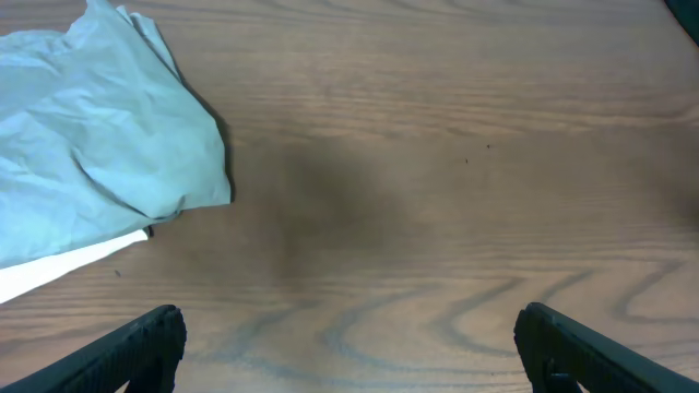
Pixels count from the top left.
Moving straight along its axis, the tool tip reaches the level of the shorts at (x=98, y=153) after 229 mm.
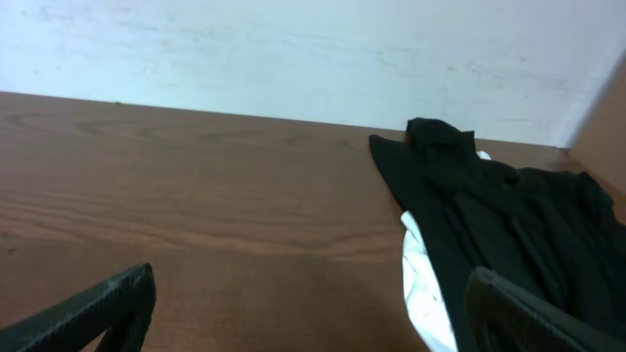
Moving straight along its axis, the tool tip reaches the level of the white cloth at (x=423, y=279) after 167 mm.
